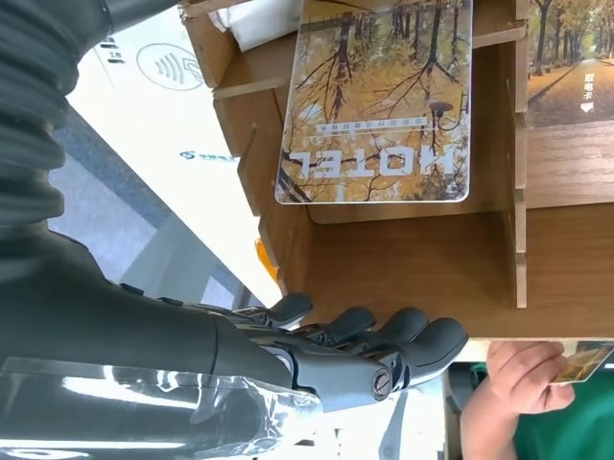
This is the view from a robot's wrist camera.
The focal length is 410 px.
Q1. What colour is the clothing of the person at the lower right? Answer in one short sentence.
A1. The person's clothing is green.

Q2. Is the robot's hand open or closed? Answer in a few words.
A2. Open, with fingers extended

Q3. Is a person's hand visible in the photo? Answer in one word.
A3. Yes

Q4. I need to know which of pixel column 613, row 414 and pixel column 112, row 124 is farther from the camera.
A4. Pixel column 613, row 414, by depth.

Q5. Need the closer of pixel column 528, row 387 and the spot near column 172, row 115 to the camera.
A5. The spot near column 172, row 115 is in front.

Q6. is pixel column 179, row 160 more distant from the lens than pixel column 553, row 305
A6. Yep.

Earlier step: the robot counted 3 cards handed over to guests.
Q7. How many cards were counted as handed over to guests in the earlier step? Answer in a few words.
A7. 3 cards

